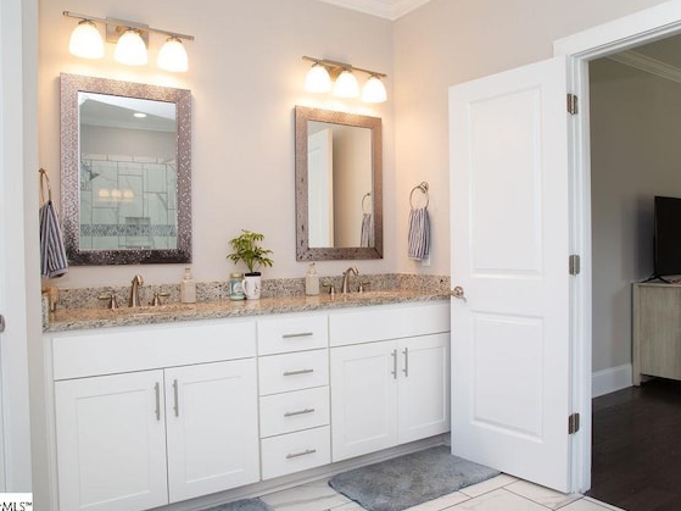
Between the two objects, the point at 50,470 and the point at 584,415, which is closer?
the point at 50,470

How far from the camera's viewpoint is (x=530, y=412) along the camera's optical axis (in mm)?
2607

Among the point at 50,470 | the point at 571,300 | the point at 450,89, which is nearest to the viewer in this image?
the point at 50,470

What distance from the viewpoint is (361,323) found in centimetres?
276

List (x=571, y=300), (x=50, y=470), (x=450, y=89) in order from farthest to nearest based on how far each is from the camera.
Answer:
(x=450, y=89), (x=571, y=300), (x=50, y=470)

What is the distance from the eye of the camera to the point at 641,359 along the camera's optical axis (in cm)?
434

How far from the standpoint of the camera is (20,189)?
1.96 m

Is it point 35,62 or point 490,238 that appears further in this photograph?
point 490,238

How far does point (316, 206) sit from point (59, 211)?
1372 millimetres

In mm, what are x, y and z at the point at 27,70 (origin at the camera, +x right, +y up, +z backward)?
(-1142, 676, -1988)

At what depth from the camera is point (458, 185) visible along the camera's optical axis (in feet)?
9.49

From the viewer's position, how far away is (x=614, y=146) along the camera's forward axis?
4200 millimetres

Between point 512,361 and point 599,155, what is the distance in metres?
2.24

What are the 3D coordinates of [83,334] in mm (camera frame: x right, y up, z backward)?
(-988, -305, -2090)

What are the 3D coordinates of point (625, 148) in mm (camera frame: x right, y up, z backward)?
(2301, 865, -4291)

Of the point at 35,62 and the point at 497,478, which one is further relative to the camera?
the point at 497,478

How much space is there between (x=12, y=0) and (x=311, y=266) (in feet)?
6.21

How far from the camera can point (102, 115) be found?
8.63 ft

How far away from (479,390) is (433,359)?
1.00ft

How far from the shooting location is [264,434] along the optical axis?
246cm

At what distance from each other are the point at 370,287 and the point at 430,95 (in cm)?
126

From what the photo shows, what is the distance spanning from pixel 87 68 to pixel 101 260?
918 mm

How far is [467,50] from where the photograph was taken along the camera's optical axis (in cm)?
310
